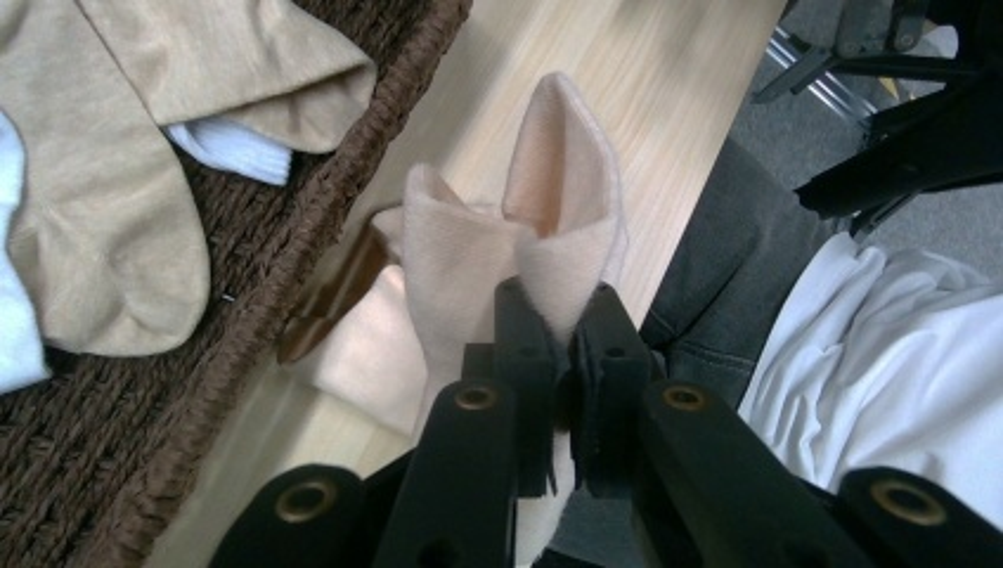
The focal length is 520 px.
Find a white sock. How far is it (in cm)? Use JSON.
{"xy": [230, 147], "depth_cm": 21.3}
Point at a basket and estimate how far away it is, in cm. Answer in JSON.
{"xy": [306, 261], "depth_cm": 13.4}
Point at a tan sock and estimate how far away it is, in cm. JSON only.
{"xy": [119, 202], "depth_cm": 19.9}
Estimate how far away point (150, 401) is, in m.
0.207
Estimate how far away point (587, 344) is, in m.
0.085
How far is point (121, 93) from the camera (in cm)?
19.4
